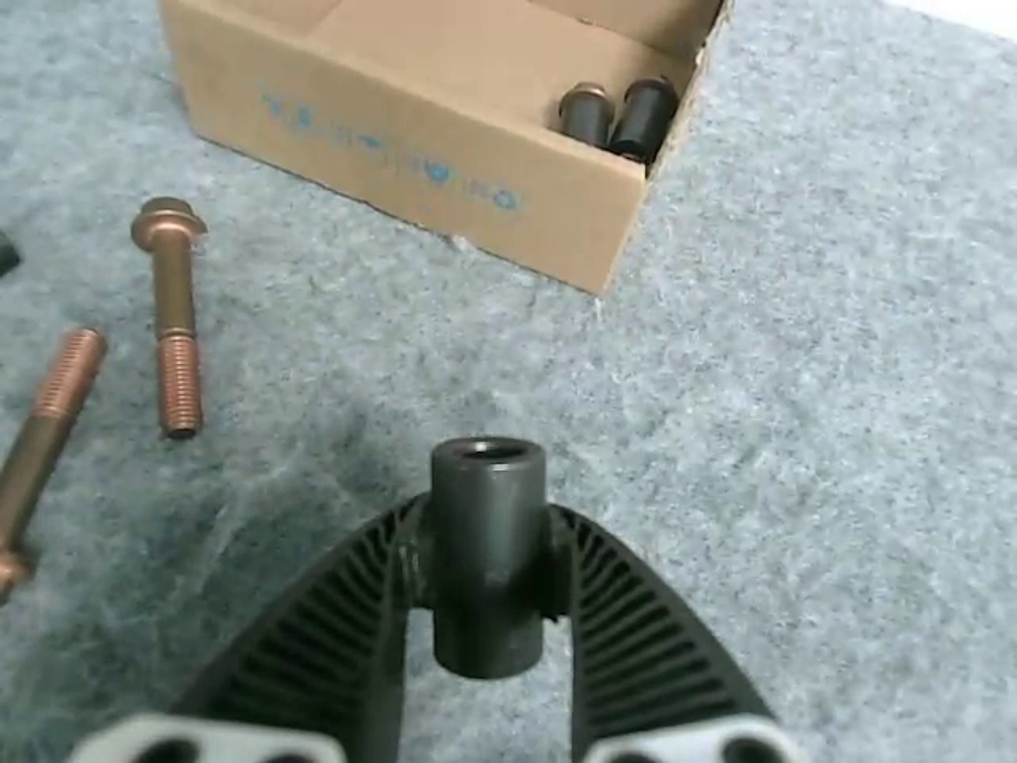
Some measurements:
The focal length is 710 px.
Taking the copper bolt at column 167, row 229 as the reference point, is the box at column 415, row 107 to the right or to the left in the picture?
Answer:
right
Does the copper bolt appear to the left or to the right of the small dark cylinder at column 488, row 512 in the frame?
Answer:
left
Does the small dark cylinder exceed the width that fits between gripper fingers opened to 3 centimetres? (Y/N)
Answer:
N
Relative to the photo, should the copper bolt be pushed down or up so it arrives at the small dark cylinder?
Answer:
down
